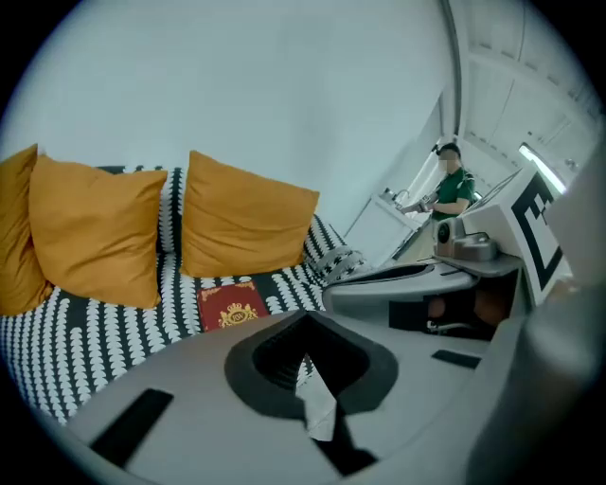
(1) In the actual world, the point at (x=197, y=323) is how far from the red book at (x=229, y=306) (millimetres)?
Solution: Approximately 102 mm.
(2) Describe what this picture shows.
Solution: A wide-angle view shows a patterned couch with cushions and a red book, with grey robot or gripper parts in front and a person in a green shirt in the background.
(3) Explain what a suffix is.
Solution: A suffix is a group of letters added to the end of a word to change its meaning or form.
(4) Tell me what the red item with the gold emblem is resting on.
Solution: It is resting on the black and white patterned couch cover.
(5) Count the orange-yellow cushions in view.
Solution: There are three orange-yellow cushions.
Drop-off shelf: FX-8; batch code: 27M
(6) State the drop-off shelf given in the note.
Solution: The drop-off shelf is FX-8.
(7) What depth would a depth sensor at the camera report for the point at (x=385, y=208) (millimetres)?
Solution: Approximately 1169 mm.
